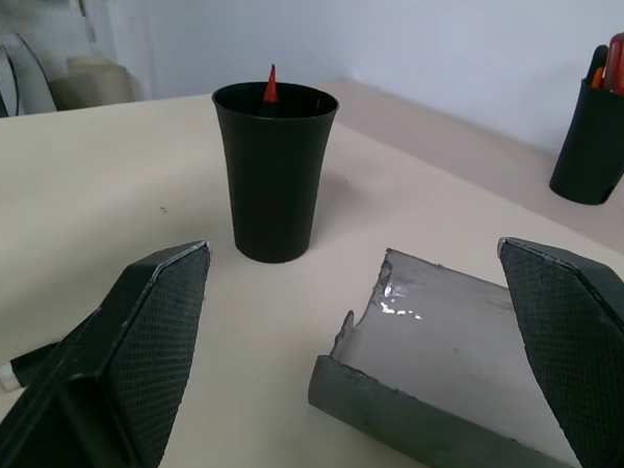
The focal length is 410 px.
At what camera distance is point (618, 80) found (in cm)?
39.2

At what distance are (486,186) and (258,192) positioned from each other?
0.293 meters

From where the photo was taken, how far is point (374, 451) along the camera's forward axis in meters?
0.195

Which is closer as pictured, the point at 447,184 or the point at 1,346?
the point at 1,346

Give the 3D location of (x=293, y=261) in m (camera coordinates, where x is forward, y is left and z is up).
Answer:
(0.314, 0.014, -0.021)

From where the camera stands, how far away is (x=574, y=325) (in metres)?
0.071

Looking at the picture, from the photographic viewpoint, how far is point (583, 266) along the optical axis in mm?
74

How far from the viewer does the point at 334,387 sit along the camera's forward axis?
0.198 meters

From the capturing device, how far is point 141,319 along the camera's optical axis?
0.214ft

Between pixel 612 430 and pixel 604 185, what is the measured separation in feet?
1.532

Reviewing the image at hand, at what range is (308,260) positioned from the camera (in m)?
0.316

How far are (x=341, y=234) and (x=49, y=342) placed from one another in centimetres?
21.8

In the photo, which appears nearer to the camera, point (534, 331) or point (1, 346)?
point (534, 331)

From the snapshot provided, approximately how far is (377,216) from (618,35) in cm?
29.3

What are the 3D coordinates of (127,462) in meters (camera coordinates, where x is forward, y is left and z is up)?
(0.064, 0.029, -0.036)

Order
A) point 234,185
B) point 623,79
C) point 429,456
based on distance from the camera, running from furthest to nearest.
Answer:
point 623,79, point 234,185, point 429,456

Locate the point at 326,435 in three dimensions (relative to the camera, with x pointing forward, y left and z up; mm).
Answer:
(200, -7, -98)

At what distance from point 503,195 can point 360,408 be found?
0.331 m

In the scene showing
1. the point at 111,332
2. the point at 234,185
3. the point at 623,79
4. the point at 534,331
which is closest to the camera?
the point at 111,332

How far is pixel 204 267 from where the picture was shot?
0.323 ft

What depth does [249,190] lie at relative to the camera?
275 mm

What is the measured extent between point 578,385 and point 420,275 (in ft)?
0.763

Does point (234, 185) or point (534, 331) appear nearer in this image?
point (534, 331)
